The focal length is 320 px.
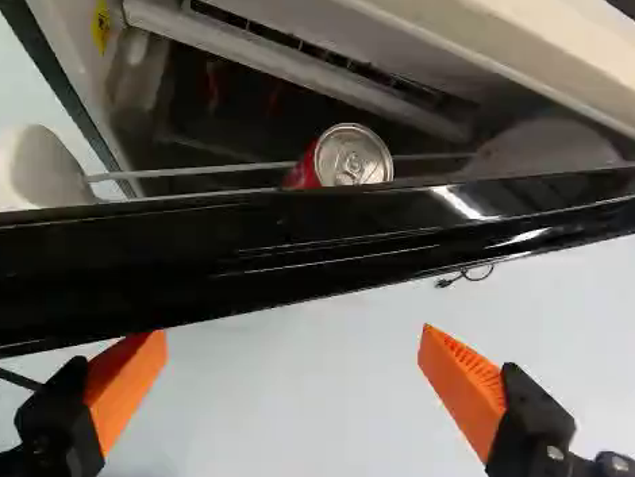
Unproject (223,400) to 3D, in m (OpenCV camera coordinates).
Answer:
(-0.249, 0.429, 0.814)

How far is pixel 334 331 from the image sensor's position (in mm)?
974

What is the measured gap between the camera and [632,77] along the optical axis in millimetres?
192

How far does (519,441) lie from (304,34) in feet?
1.00

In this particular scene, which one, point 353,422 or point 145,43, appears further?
point 353,422

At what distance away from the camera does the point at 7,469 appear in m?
0.09

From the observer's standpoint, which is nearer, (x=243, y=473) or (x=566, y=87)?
(x=566, y=87)

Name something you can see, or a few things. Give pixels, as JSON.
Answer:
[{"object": "red drink can", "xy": [353, 158]}, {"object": "thin rail", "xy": [188, 172]}]

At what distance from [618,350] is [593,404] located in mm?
274

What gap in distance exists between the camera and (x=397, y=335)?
105.0 centimetres

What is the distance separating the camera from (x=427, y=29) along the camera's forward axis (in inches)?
6.71

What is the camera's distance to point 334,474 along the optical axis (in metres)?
0.89

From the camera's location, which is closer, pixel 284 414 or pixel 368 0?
pixel 368 0

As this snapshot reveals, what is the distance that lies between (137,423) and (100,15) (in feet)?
2.76

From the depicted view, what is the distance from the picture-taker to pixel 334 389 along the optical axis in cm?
94.0

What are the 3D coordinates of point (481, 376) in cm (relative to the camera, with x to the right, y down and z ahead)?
(6.8, 5.8, 13.7)

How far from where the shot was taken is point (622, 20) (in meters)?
0.20

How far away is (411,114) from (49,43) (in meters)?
0.30
